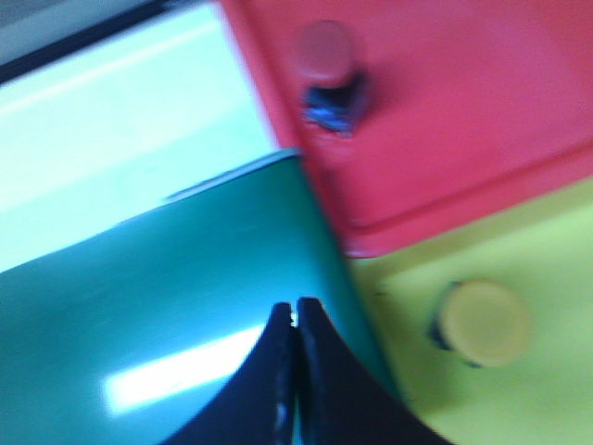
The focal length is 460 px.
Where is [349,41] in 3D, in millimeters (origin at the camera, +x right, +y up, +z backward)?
(30, 91, -246)

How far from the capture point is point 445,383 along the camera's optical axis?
0.896 ft

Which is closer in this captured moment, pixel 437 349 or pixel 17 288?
pixel 17 288

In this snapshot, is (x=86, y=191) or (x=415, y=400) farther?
(x=86, y=191)

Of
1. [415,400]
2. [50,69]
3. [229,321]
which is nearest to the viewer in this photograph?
[229,321]

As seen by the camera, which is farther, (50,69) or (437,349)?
(50,69)

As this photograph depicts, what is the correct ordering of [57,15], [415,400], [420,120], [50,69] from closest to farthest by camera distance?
[415,400], [420,120], [57,15], [50,69]

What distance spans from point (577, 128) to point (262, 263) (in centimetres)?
21.7

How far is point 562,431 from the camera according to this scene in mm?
258

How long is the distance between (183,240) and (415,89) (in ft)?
0.613

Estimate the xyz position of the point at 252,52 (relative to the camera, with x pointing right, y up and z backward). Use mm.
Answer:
(-28, 107, -309)

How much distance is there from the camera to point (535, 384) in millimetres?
266

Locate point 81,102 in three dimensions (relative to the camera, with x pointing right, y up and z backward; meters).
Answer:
(-0.165, 0.085, -0.357)

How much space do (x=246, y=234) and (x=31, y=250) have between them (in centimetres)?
19.5

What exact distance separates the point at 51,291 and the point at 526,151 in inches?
11.54

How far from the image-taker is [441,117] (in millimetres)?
306

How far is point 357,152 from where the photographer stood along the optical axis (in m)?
0.311

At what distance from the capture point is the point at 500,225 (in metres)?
0.279

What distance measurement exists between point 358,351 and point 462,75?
201 millimetres

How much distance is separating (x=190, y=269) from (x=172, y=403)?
66 mm

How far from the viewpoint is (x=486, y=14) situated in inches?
12.45

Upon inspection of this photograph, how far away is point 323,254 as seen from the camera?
23.3 centimetres

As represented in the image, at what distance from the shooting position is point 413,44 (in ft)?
1.052
